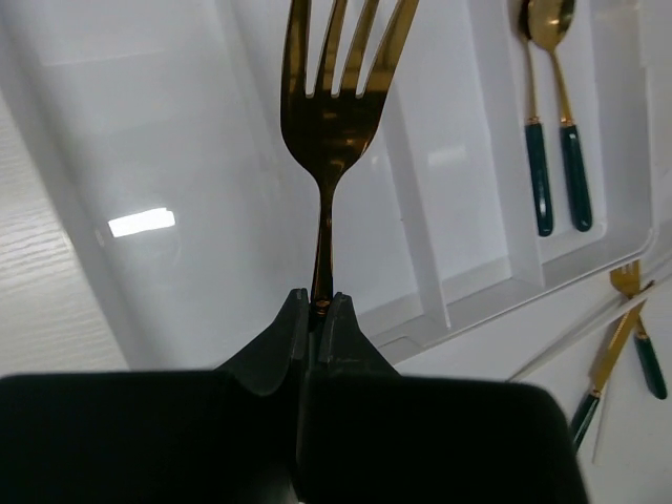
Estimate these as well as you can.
[INFO] the surface at (82, 70) ↔ the gold fork located at (336, 114) distance: 16.5 cm
[INFO] the gold fork located at (336, 114) depth estimate: 12.7 cm
[INFO] distance camera to the surface at (201, 281): 25.3 cm
[INFO] lens-to-surface at (547, 95) distance: 29.8 cm
[INFO] the surface at (2, 272) observed depth: 22.1 cm
[INFO] the surface at (234, 145) depth: 24.2 cm
[INFO] Euclidean distance the surface at (547, 95) to the surface at (571, 260): 12.8 cm
[INFO] farther from camera (the surface at (571, 260) vs the surface at (82, 70)): the surface at (571, 260)
